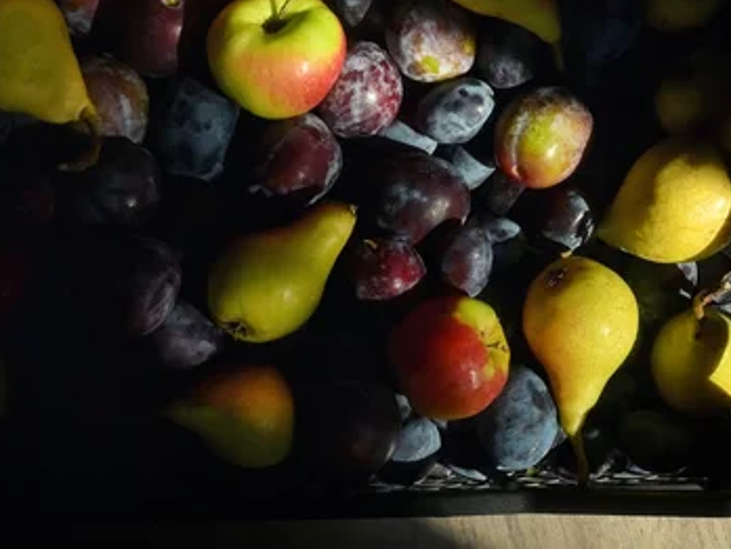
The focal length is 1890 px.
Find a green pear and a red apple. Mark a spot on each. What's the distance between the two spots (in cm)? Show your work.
Green pear: pixel (278, 274), depth ≈ 95.9 cm
Red apple: pixel (276, 51), depth ≈ 94.5 cm
Difference across the image ≈ 11.2 cm
Depth difference = 95.9 - 94.5 = 1.4 cm
Total distance = √(difference across the image² + depth difference²) = √(11.2² + 1.4²) = 11.3 cm
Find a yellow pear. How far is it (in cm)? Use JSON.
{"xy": [578, 335], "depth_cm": 97.0}
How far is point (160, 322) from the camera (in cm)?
97.5
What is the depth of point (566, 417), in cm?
98.1
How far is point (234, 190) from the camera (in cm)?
100.6
